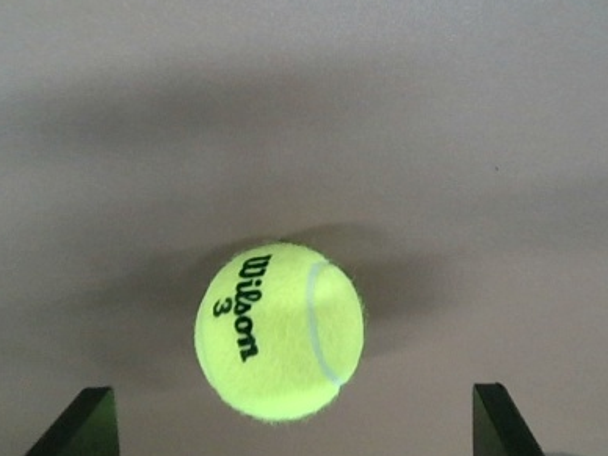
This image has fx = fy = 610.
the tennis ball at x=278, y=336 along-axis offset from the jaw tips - 6 cm
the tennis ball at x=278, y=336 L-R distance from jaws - 1 cm to the left
